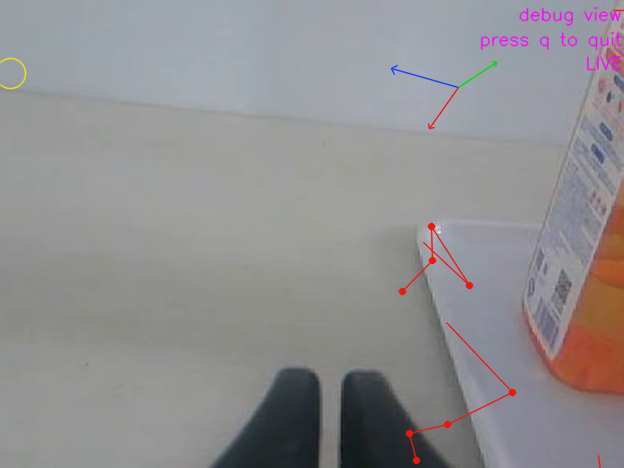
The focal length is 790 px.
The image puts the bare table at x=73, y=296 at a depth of 44 centimetres.
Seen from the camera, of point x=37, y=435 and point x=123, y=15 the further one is point x=123, y=15.
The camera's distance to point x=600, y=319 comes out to 38 centimetres.
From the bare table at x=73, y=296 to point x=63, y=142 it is 20 centimetres.
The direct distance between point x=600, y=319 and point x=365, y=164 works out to 27 centimetres.
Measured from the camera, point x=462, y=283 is 48 centimetres away.
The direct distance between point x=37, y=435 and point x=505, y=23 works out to 47 centimetres.
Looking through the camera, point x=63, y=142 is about 60 centimetres away.
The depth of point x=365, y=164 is 62 centimetres.
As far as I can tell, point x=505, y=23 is 63 centimetres from the camera.
